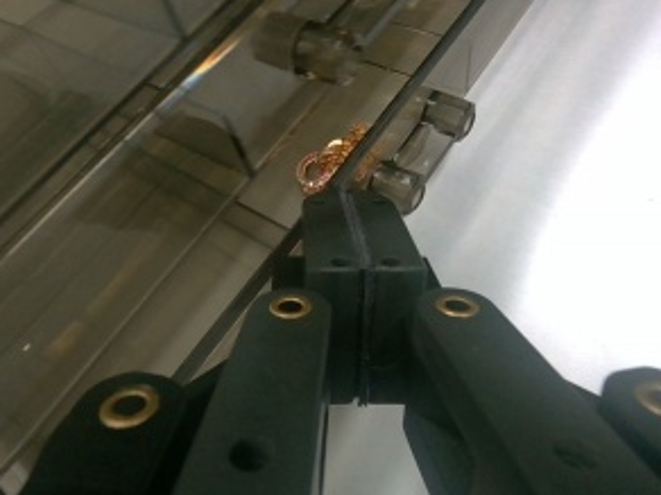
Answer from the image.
How far away from the viewer does the spot at pixel 419,310 sit?
Answer:
about 2.7 inches
how far is it the spot at pixel 637,25 to the spot at pixel 521,285
Answer:
about 3.9 inches
In this image, is the spot at pixel 370,285 over 6 inches away from the camera? (yes/no)
Answer:
no
Give the depth of the spot at pixel 521,285 relative to the camera.
Answer:
about 4.7 inches
What depth does the camera see the spot at pixel 637,25 at?
Answer:
about 6.1 inches
